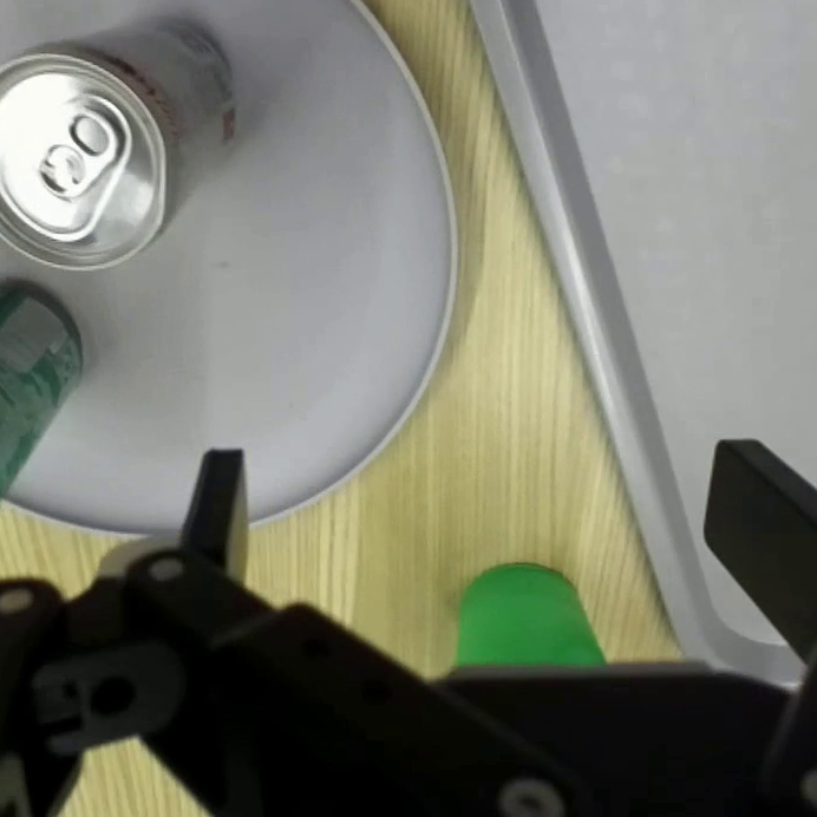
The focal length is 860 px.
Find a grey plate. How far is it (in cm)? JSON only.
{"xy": [263, 328], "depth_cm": 35.0}
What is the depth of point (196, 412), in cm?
37.2
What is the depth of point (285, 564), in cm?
41.3
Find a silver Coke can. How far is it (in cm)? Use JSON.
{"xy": [100, 118], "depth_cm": 21.2}
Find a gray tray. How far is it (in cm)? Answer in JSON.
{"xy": [809, 260], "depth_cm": 31.6}
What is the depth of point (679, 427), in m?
0.353
